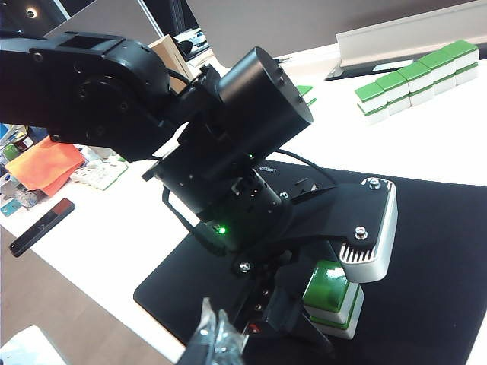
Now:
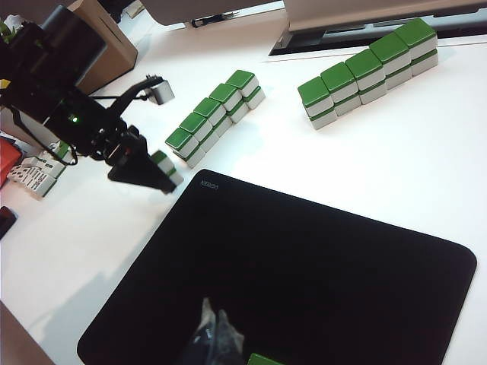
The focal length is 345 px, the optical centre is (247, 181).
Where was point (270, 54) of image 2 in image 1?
[324, 80]
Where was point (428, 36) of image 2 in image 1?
[471, 50]
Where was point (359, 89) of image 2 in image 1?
[410, 91]
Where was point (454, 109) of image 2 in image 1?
out of view
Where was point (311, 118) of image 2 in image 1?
[366, 113]
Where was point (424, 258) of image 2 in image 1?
[477, 202]
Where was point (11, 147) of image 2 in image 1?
[78, 154]
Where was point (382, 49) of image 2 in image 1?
[430, 60]
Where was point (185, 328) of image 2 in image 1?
hidden
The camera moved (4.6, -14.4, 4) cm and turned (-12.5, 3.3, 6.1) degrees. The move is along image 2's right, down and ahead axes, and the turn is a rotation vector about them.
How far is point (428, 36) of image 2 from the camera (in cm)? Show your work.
Match in image 1: (471, 50)
Lens distortion: small
Without the rotation = (471, 50) rotated by (12.5, -3.3, -6.1) degrees = (449, -64)
Disparity in y = -64 - 36 = -100 px
Pixels from centre = -64 - 181 = -245 px
Depth = (focal length * move down - pixels from centre * move ahead) / disparity = (345 * (-14.4) - (-245) * 4) / (-100) = (-4968 - (-980)) / (-100) = -3988 / (-100) = 39.9 cm
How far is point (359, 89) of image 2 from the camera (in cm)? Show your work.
Match in image 1: (410, 91)
Lens distortion: small
Without the rotation = (410, 91) rotated by (12.5, -3.3, -6.1) degrees = (385, -10)
Disparity in y = -10 - 89 = -99 px
Pixels from centre = -10 - 181 = -191 px
Depth = (focal length * move down - pixels from centre * move ahead) / disparity = (345 * (-14.4) - (-191) * 4) / (-99) = (-4968 - (-764)) / (-99) = -4204 / (-99) = 42.5 cm
